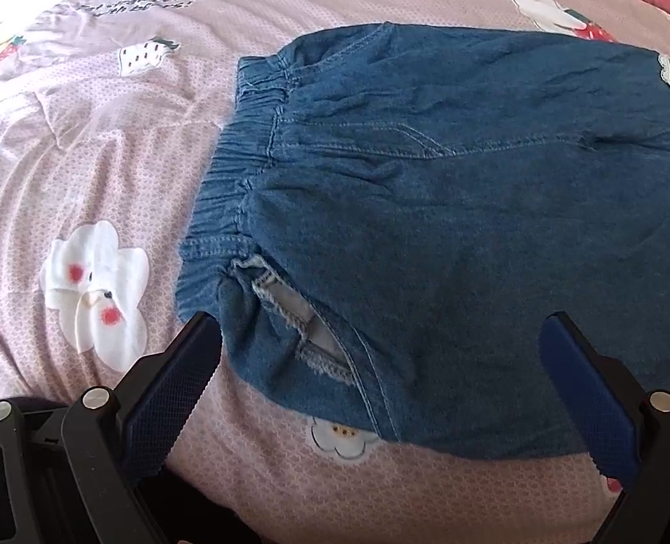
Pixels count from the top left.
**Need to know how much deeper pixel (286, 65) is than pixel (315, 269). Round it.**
10 cm

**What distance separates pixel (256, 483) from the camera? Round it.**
15 cm

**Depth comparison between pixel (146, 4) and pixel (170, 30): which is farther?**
Pixel (146, 4)

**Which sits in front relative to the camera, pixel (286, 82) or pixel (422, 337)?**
Pixel (422, 337)

